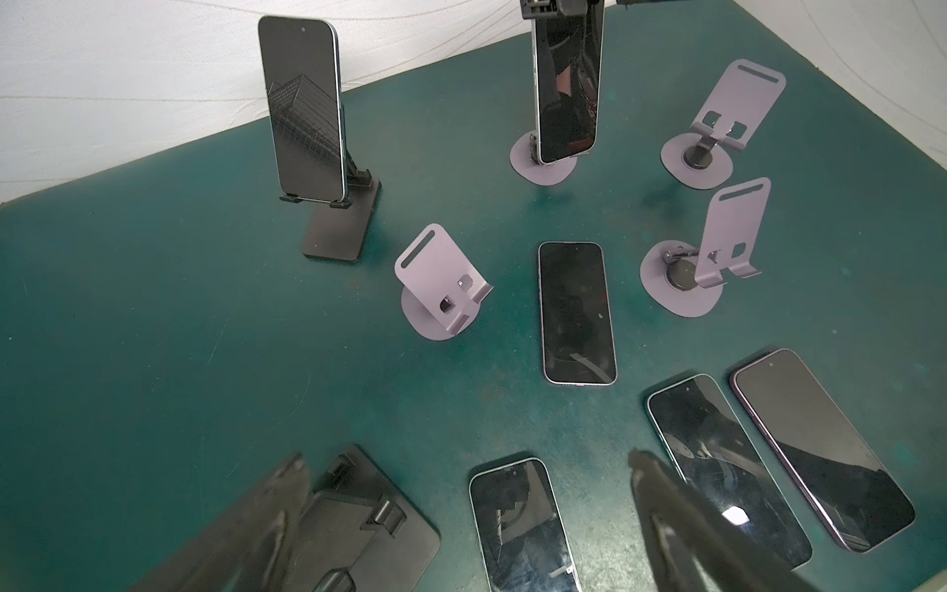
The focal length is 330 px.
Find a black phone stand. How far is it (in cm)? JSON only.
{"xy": [339, 230], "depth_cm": 40.0}
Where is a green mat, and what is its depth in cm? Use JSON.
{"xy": [153, 332], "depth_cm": 36.5}
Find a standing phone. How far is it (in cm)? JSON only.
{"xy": [566, 88], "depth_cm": 33.9}
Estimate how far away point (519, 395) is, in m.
0.326
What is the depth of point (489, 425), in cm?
31.7
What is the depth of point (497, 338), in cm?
34.9
